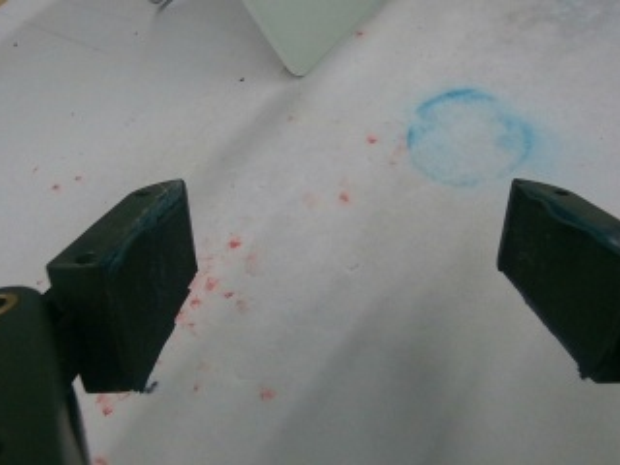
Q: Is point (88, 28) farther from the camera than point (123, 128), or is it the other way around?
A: From the camera's viewpoint, the farther of point (88, 28) and point (123, 128) is point (88, 28).
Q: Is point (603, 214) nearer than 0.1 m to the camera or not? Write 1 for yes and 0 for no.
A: 1
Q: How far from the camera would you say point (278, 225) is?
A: Point (278, 225) sits 0.160 m from the camera.
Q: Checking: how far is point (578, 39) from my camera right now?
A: The scene depth at point (578, 39) is 0.166 m.
